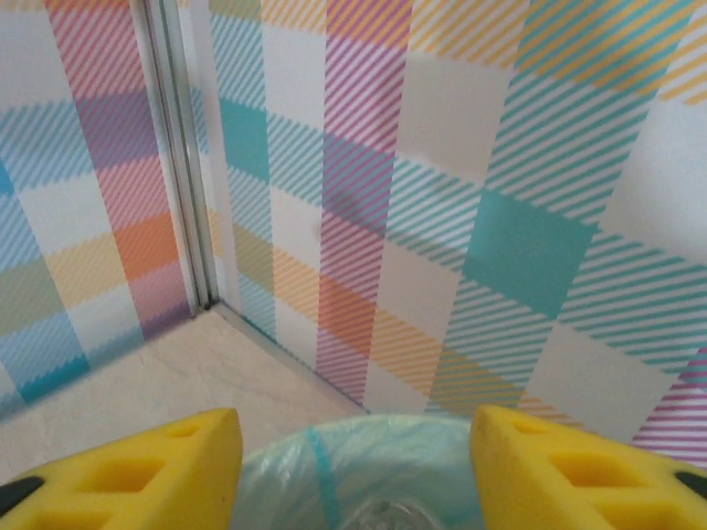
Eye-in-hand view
1. What's the range from the camera to the spot at x=387, y=269? In centimeters, please.
45.6
2. Hey, which is nearer the camera, the spot at x=698, y=189 or the spot at x=629, y=407?
spot at x=698, y=189
3. The spot at x=472, y=385 is how far from the camera? In centimeters, please.
44.2
